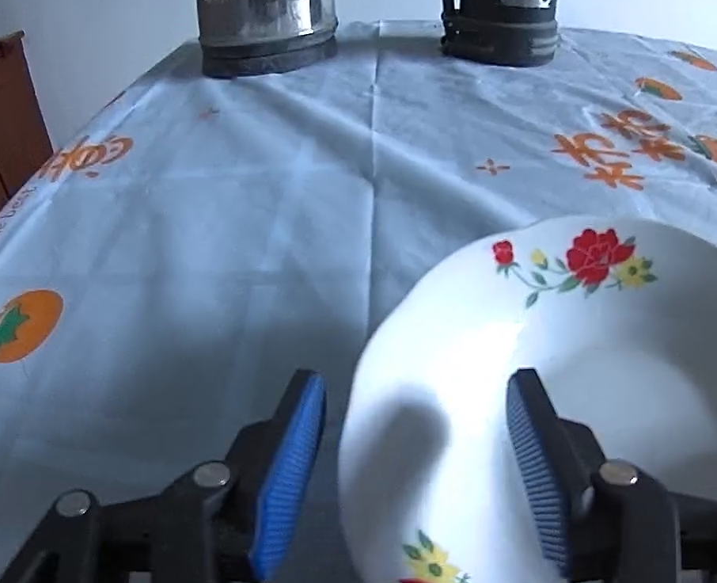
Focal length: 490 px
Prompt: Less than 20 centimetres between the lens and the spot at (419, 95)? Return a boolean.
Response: False

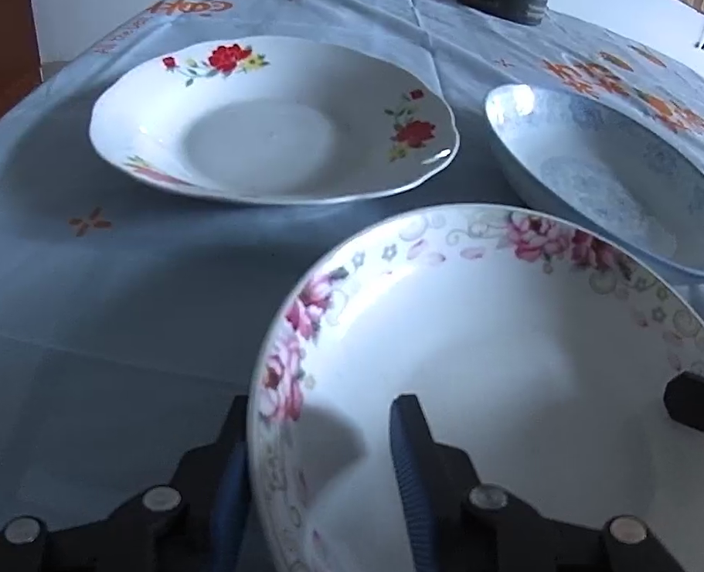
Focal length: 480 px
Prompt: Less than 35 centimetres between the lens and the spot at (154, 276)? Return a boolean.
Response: True

